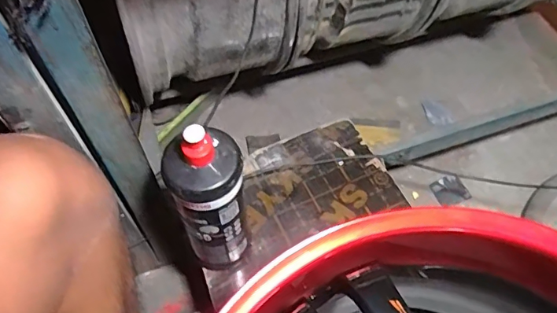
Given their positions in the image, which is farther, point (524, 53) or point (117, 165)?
point (524, 53)

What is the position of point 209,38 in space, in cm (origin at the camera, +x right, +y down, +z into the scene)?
(-9.5, -16.3, 63.8)

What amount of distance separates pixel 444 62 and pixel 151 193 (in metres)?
0.807

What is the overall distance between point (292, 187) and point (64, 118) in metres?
0.370

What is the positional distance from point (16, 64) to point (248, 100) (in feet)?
2.295

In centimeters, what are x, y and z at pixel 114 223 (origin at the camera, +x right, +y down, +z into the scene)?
(-14.7, 6.0, 41.7)

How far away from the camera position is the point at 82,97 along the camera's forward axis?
16.36 inches

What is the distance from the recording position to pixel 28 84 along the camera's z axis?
386 millimetres

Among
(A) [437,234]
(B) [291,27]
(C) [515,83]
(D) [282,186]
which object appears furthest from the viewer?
(C) [515,83]

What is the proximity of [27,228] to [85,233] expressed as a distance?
0.053 m

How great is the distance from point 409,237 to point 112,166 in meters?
0.323

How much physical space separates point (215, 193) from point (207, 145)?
0.051m

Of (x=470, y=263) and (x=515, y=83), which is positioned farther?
(x=515, y=83)

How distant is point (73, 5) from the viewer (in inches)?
13.26

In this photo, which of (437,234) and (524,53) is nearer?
(437,234)

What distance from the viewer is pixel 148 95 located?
27.79 inches

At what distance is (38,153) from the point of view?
341mm

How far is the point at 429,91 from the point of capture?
1.057 metres

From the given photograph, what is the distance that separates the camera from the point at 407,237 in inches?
16.36

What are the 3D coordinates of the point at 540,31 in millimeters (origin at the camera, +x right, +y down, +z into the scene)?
(646, -309, 1142)

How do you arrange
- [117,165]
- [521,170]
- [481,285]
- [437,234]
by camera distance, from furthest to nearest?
1. [521,170]
2. [117,165]
3. [481,285]
4. [437,234]

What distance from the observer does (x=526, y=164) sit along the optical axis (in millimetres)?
949

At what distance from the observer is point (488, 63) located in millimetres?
1109
